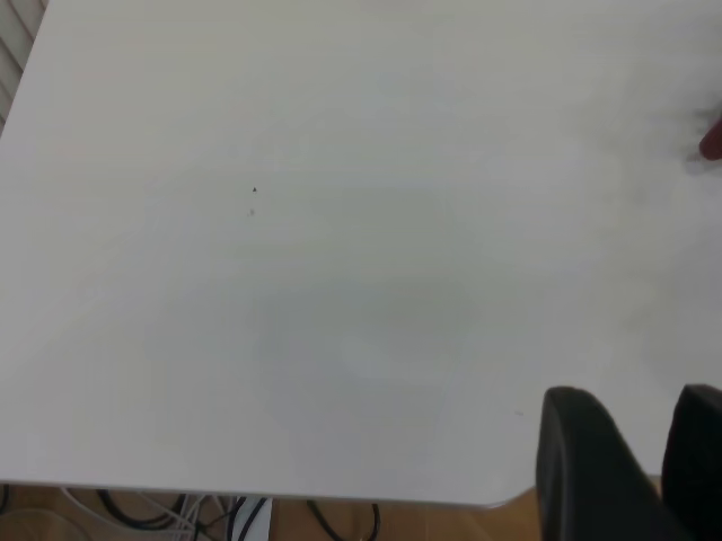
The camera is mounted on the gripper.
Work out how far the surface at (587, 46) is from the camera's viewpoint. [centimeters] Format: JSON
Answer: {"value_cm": 61.4}
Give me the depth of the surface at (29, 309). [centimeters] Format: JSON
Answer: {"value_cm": 49.8}
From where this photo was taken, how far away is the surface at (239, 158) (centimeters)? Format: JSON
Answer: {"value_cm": 55.9}
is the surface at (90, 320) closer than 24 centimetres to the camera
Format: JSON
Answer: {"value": false}
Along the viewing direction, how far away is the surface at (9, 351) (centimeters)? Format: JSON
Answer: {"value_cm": 48.4}
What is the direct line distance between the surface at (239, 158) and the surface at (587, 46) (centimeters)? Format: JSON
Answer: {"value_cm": 32.0}
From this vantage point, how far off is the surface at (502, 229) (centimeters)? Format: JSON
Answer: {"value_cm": 52.7}
